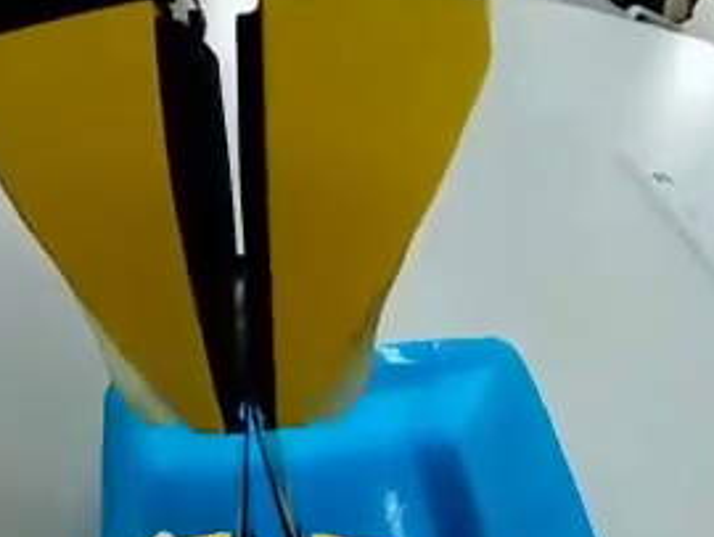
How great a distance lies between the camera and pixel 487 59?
1.89 inches

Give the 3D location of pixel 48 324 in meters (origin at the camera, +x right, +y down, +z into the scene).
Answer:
(-0.131, 0.023, 0.213)

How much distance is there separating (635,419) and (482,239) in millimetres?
124

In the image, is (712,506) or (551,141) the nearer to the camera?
(712,506)

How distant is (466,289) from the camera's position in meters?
0.263

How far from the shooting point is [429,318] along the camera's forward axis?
247 millimetres

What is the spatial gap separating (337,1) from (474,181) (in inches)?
11.88

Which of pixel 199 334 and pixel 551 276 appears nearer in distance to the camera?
pixel 199 334

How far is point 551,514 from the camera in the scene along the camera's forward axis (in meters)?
0.143

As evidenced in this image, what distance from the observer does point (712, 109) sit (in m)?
0.551

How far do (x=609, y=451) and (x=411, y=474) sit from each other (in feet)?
0.291

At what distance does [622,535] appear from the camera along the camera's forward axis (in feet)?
0.587

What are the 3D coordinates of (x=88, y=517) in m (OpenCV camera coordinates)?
(-0.087, 0.083, 0.157)

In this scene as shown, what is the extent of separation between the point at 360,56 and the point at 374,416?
0.473 feet

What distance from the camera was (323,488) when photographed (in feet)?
0.581

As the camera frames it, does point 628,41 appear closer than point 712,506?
No

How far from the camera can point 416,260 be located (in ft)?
0.899
